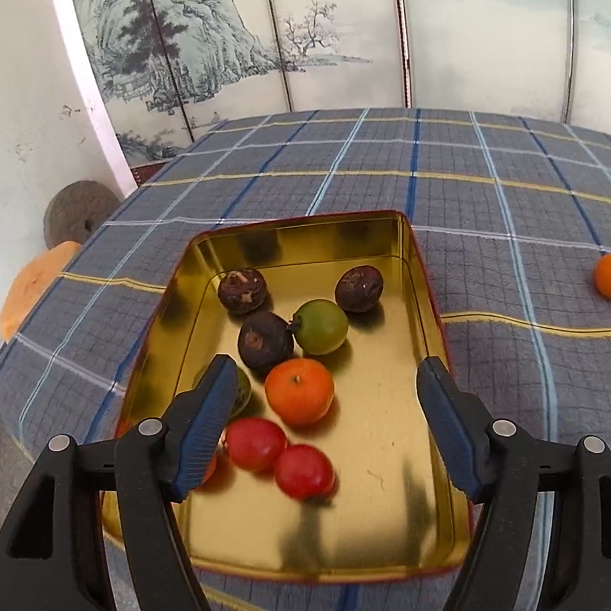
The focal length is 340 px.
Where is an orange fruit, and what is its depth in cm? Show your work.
Location: (298, 388)
Edge pixels: (270, 406), (332, 375)
Size in the image = sqrt((332 - 270)**2 + (406 - 375)**2) = 69 px
Real size ~ 3.8 cm
Depth = focal length * real size / size in the image = 340 * 3.8 / 69 = 18.7 cm
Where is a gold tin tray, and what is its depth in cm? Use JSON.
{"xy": [394, 518], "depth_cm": 13.8}
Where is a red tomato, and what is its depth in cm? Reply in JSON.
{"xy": [256, 442], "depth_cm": 15.7}
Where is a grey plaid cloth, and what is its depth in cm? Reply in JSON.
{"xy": [512, 207], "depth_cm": 31.5}
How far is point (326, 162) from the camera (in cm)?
43.7
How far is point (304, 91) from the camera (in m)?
1.051
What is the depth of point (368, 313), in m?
0.240
